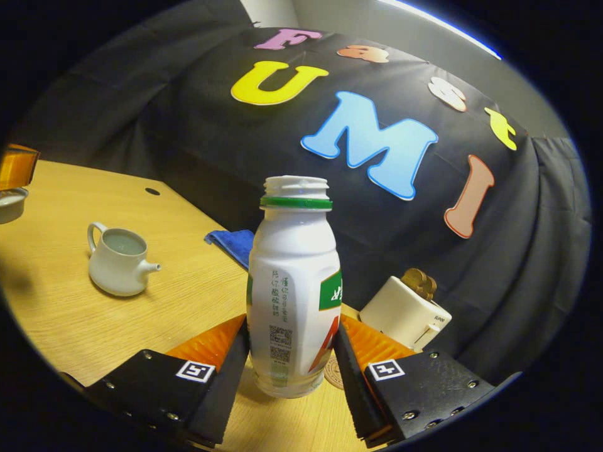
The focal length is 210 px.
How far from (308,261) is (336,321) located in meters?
0.05

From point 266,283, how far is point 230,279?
30.7 cm

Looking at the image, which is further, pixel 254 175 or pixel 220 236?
pixel 254 175

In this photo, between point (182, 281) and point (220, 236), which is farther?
point (220, 236)

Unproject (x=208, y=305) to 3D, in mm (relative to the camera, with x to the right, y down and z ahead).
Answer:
(-135, 132, 248)

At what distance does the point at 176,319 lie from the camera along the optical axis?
0.18 m

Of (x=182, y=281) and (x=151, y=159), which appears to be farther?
(x=151, y=159)

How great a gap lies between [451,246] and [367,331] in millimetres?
600

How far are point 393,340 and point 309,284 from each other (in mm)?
68

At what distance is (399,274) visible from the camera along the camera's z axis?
0.53m

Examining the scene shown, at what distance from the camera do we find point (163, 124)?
585 millimetres

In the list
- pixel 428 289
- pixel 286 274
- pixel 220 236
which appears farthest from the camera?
pixel 220 236

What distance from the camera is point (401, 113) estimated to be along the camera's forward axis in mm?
504

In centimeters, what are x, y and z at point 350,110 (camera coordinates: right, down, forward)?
(16.1, -41.1, 51.4)

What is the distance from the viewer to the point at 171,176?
618 mm

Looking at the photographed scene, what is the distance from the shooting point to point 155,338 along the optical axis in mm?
136

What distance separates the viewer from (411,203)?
513 mm

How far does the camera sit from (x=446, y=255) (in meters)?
0.51

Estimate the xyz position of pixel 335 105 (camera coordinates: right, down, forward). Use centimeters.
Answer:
(11.6, -43.5, 51.8)

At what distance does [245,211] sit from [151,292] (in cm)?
41.7

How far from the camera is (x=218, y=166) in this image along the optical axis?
57.7 cm

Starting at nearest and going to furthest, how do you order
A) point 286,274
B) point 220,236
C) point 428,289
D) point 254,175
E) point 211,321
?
point 286,274
point 211,321
point 428,289
point 220,236
point 254,175

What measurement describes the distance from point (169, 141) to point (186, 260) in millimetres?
625
